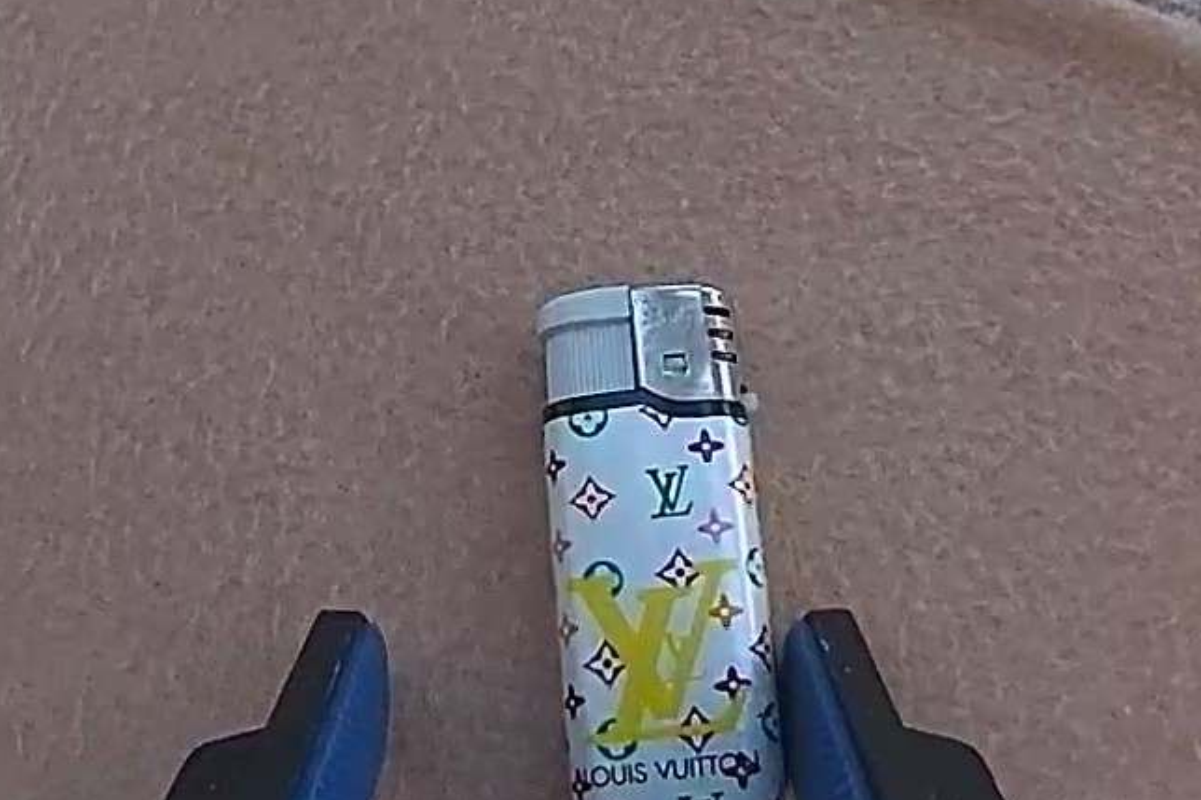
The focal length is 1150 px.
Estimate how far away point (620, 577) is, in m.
0.117
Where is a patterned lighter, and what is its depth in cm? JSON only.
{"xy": [670, 655], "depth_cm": 11.4}
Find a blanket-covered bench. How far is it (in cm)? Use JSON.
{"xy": [204, 96], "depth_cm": 16.2}
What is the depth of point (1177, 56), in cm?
14.8
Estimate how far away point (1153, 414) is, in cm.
13.1
